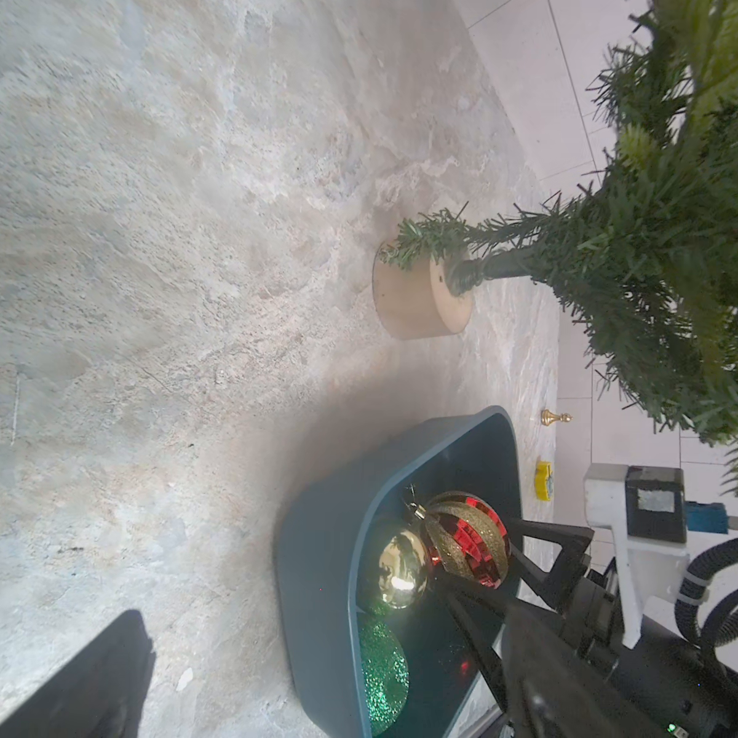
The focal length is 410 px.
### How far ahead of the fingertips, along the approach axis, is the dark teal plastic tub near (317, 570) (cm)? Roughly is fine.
8

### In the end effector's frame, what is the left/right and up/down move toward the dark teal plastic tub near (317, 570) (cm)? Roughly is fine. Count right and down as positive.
(-1, 8)

